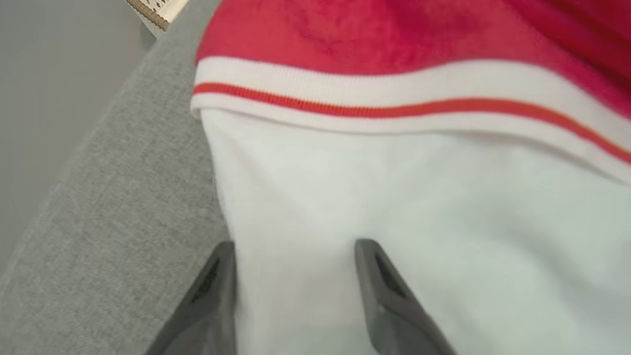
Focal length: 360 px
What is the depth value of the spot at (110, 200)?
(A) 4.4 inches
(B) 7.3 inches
A
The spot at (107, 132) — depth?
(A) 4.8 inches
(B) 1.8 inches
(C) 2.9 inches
A
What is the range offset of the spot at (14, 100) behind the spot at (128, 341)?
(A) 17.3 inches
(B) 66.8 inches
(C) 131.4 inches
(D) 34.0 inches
A
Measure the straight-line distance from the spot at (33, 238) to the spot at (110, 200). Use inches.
1.2 inches
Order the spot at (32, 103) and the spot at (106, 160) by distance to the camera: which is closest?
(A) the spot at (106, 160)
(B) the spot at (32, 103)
A
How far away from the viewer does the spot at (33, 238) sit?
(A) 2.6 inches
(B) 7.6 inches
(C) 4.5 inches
C
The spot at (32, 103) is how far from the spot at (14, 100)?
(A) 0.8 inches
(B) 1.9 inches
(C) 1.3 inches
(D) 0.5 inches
C
